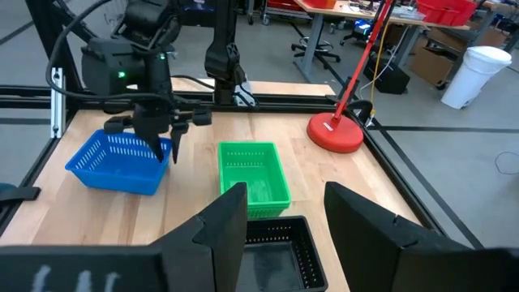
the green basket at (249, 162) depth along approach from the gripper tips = 0.396 m.
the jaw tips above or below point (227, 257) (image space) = Above.
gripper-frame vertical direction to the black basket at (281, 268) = Down.
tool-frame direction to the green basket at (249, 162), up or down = Down.
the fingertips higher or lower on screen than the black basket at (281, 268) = Higher.
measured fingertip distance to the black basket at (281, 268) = 0.335 m.
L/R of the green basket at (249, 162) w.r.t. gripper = Left.
